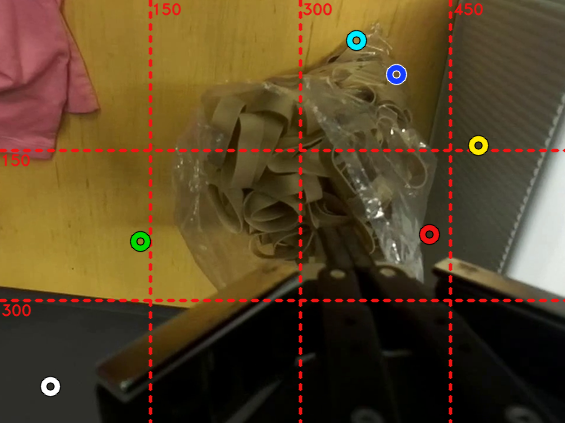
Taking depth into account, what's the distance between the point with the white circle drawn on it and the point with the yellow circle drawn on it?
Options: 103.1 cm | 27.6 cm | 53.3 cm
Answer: 53.3 cm
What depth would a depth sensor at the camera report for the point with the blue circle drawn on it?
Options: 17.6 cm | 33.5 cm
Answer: 33.5 cm
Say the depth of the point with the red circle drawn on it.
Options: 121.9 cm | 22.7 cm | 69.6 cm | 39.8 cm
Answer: 39.8 cm
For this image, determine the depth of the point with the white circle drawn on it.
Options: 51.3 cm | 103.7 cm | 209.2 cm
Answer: 51.3 cm
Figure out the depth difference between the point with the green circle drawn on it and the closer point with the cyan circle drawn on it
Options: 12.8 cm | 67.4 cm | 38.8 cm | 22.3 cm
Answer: 12.8 cm
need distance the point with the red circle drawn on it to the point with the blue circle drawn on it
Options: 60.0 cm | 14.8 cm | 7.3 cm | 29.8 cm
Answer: 14.8 cm
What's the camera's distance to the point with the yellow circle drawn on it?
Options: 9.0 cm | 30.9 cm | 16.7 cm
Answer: 30.9 cm
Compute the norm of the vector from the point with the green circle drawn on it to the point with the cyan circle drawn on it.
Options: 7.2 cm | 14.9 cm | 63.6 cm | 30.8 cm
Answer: 30.8 cm
